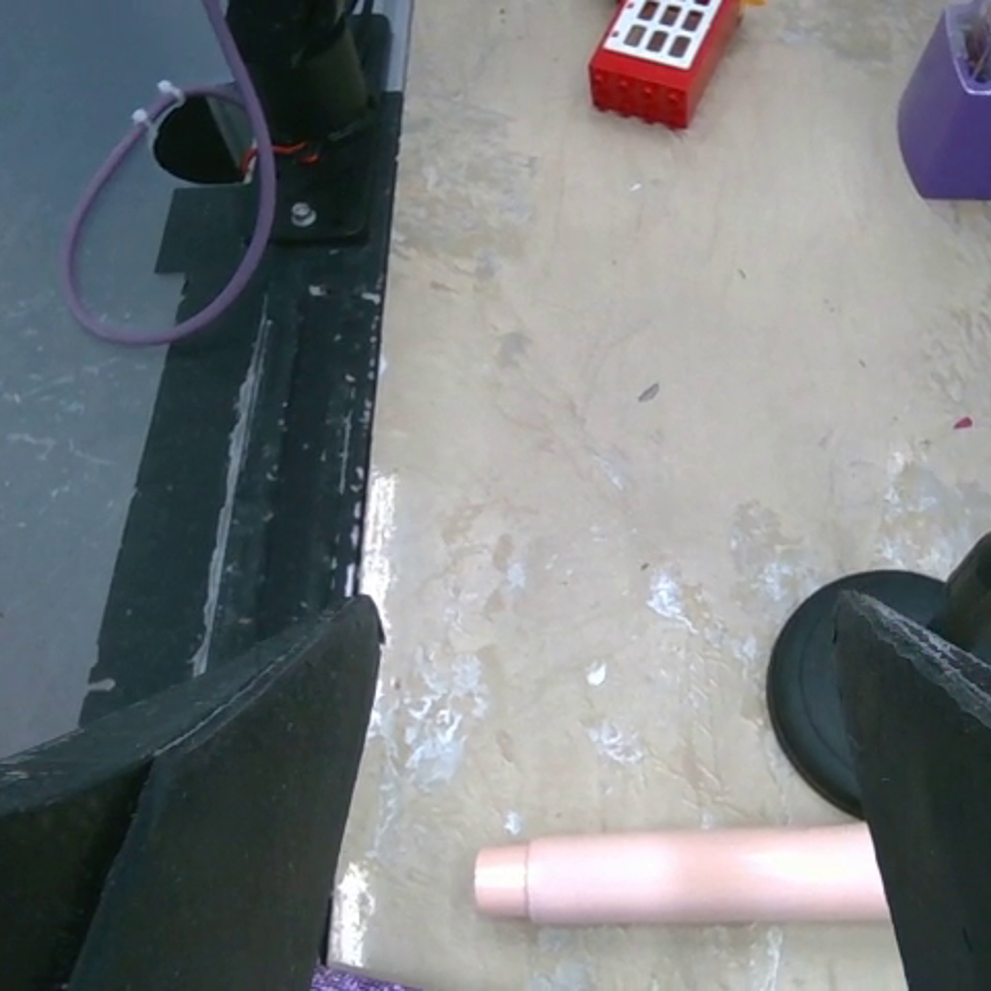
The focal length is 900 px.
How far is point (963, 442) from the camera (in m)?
0.44
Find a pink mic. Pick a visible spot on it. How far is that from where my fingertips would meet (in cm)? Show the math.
Where the fingertips would meet: at (599, 666), depth ≈ 14.8 cm
Pink mic: at (690, 874), depth ≈ 32.4 cm
Ahead = object depth − fingertip depth = 32.4 − 14.8 = 17.6 cm
Right of the fingertips ≈ 3.1 cm
Down from the fingertips ≈ 10.7 cm
Distance = √(ahead² + right² + down²) = √(17.6² + 3.1² + 10.7²) = 20.8 cm
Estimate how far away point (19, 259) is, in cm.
50.1
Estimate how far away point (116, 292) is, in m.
0.49
